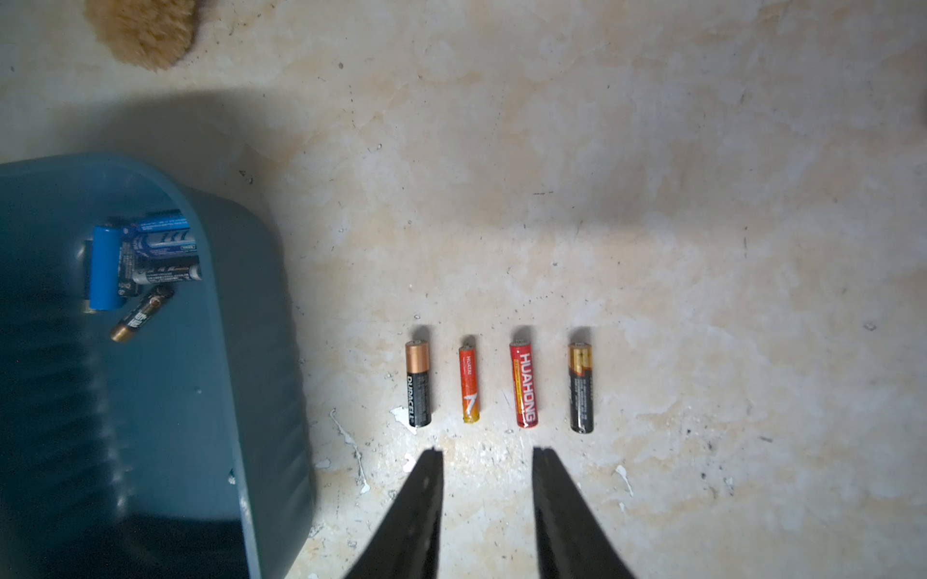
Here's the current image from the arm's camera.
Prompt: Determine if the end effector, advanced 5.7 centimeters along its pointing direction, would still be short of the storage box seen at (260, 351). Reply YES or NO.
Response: YES

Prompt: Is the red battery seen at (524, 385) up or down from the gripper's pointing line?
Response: down

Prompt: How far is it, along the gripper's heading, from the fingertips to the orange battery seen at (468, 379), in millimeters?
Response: around 91 millimeters

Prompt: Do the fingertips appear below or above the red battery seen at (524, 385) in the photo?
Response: below

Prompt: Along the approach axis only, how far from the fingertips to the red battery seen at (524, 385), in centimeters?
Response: around 8.6 centimeters

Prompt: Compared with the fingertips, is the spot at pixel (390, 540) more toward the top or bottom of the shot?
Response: bottom

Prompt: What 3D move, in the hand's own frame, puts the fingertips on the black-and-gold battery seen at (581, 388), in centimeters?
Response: right by 5.9 centimeters; down by 4.8 centimeters; forward by 8.5 centimeters

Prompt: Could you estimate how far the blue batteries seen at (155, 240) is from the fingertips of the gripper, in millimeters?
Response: around 235 millimeters

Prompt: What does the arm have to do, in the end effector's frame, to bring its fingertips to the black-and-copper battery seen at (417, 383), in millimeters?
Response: left by 38 millimeters; down by 50 millimeters; forward by 89 millimeters

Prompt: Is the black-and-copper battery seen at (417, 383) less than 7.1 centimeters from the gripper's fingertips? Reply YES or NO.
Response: NO

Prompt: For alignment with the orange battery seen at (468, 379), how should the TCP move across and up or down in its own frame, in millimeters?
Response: left by 7 millimeters; down by 49 millimeters

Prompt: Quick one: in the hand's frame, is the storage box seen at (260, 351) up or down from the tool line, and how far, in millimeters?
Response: down by 21 millimeters

